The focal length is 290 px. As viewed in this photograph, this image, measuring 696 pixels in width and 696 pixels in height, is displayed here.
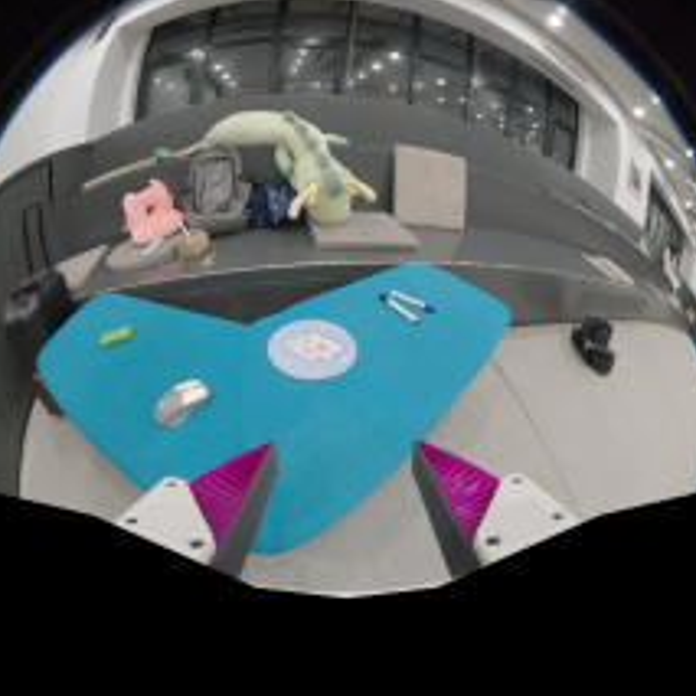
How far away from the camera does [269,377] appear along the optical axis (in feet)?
1.875

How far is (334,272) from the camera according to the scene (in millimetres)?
1023

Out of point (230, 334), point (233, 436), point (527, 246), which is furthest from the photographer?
point (527, 246)

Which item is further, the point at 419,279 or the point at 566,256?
the point at 566,256

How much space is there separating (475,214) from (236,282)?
1.514 m

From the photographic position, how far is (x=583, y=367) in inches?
51.93

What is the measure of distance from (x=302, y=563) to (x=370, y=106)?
2401 millimetres

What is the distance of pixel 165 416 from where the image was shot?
44.3 centimetres

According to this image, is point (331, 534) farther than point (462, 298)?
No

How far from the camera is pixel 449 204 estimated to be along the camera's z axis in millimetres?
1424

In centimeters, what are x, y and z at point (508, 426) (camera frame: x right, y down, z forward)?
(66.3, 33.0, 102.2)

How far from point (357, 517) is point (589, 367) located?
5.462 feet

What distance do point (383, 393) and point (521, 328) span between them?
1426 mm

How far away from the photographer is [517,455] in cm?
91.4

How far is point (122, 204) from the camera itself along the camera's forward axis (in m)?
0.989

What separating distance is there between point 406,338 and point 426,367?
104 mm

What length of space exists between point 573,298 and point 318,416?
1915 millimetres

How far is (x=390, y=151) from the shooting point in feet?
4.103

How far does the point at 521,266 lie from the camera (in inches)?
48.21

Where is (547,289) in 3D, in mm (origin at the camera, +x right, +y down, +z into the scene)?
(1167, -333, 1346)

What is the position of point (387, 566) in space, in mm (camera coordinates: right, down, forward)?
(112, 625, 625)

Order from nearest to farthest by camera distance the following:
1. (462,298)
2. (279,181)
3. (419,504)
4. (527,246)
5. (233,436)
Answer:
(233,436)
(419,504)
(462,298)
(279,181)
(527,246)

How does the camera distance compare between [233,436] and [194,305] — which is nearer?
[233,436]
